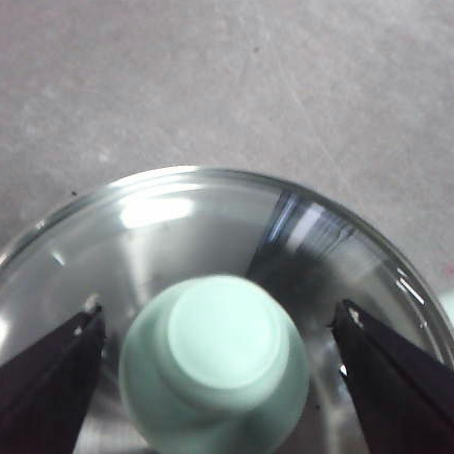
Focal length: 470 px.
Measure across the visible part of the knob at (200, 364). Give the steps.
Physical size ≈ 5.0 cm
Opposite edges: (119, 364), (307, 364)
Size in the image = 307 - 119 = 188 px
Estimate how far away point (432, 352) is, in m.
0.152
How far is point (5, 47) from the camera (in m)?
0.426
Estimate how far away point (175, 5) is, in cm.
48.2
